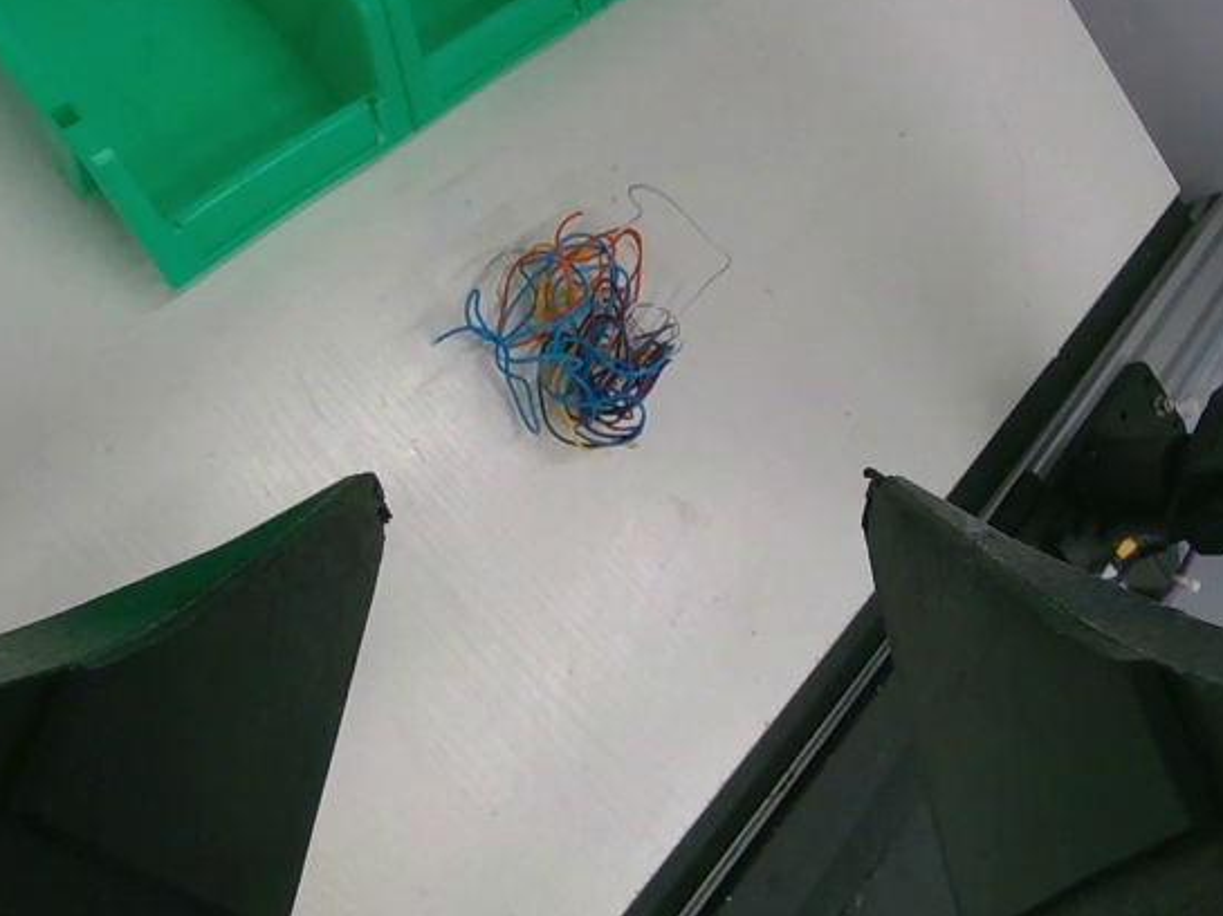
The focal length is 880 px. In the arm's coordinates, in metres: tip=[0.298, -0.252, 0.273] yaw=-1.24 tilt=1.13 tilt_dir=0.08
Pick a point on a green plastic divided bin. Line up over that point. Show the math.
Green plastic divided bin: at (225, 19)
Going straight down, the gripper lands at: (349, 530)
Gap right in the image ≈ -0.066 m
Gap up in the image ≈ 0.214 m
Image right, in the arm's axes = (cos(yaw), sin(yaw)) = (cos(-1.24), sin(-1.24)) = (0.325, -0.946)
Image up, in the arm's axes = (-sin(yaw), cos(yaw)) = (0.946, 0.325)
Move = gap right × image right + gap up × image up = -0.066 × (0.325, -0.946) + 0.214 × (0.946, 0.325) = (0.181, 0.132) m
Target = tip + move = (0.298, -0.252) + (0.181, 0.132) = (0.479, -0.120) m
Distance to move = √(0.181² + 0.132²) = 0.224 m
Lined up to begin with (within 0.02 m)? 0.224 ≥ 0.02, so no
